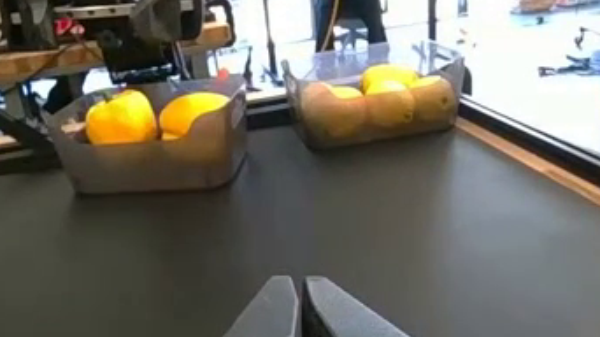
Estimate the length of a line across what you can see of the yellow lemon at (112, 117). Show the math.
True size ≈ 7.3 cm
Edges: (87, 119), (154, 115)
Size in the image = √((154 − 87)² + (119 − 115)²) = 67 px
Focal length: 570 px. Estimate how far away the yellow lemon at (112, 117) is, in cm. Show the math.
Depth = focal length × true size / size in the image = 570 × 7.3 / 67 = 62.1 cm
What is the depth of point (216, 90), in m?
0.658
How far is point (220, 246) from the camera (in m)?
0.481
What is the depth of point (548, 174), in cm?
52.7
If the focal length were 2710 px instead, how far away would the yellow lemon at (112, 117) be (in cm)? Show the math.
Depth = focal length × true size / size in the image = 2710 × 7.3 / 67 = 295.3 cm
